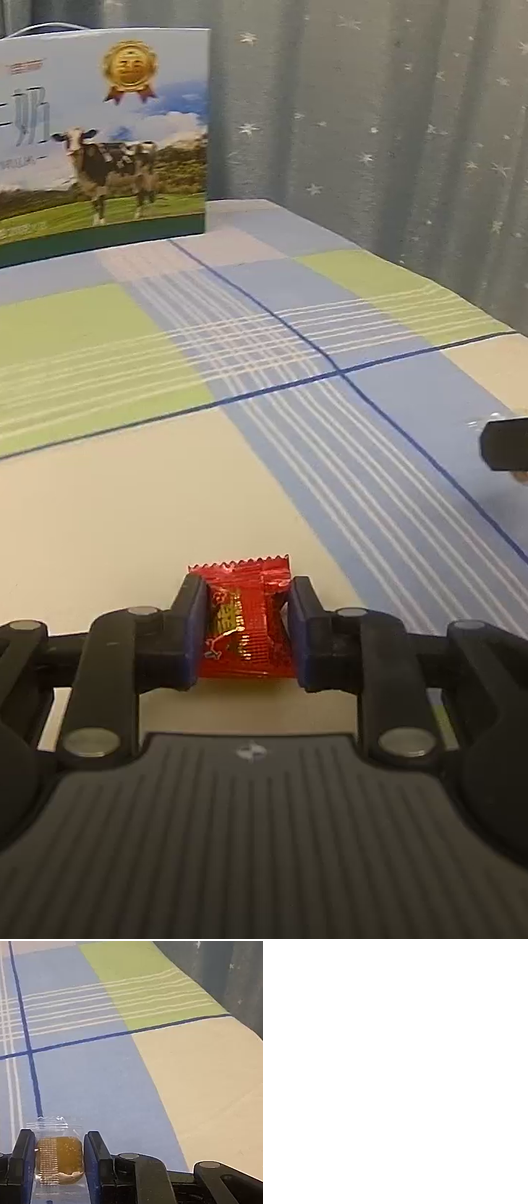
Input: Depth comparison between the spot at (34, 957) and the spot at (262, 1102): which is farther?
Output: the spot at (34, 957)
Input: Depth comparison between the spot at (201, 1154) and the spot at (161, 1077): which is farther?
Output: the spot at (161, 1077)
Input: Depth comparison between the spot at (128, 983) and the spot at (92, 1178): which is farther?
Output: the spot at (128, 983)
